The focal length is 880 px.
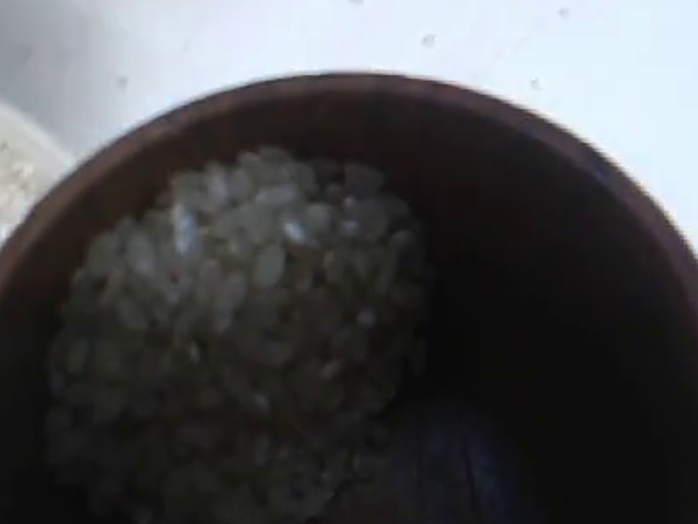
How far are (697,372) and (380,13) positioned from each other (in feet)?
0.666

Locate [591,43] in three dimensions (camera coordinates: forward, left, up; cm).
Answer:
(30.8, -8.5, 7.7)

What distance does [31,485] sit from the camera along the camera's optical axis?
3.82 inches

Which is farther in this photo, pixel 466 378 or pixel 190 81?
pixel 190 81

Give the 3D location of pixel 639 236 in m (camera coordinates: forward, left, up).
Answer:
(0.093, -0.030, 0.003)

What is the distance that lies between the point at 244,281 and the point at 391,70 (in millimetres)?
187

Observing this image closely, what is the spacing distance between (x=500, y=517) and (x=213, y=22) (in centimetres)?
17.2

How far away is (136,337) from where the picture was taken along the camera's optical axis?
10.3cm

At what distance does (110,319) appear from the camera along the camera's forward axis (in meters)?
0.102

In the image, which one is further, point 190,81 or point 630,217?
point 190,81

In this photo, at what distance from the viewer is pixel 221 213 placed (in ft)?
0.341

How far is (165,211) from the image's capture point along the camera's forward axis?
0.340 ft

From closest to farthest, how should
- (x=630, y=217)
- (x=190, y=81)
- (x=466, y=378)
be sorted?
(x=630, y=217), (x=466, y=378), (x=190, y=81)

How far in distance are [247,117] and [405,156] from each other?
0.067ft

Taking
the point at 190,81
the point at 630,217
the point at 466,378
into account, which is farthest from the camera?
the point at 190,81

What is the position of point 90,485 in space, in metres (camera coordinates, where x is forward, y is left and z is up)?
(0.106, 0.031, -0.026)

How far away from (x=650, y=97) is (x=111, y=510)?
0.900ft

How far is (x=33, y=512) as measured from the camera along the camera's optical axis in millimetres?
96

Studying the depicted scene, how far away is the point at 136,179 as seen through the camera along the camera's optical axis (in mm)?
100

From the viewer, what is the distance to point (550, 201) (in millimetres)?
101

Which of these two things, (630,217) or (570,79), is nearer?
(630,217)

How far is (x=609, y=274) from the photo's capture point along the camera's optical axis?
0.100 metres

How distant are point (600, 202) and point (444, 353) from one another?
0.138ft
